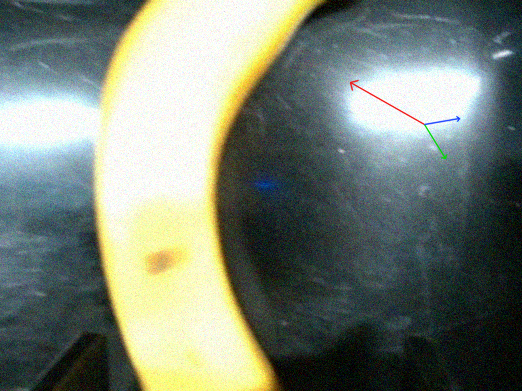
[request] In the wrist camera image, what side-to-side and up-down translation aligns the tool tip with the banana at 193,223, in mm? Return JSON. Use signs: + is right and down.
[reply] {"right_mm": -14, "down_mm": -52}
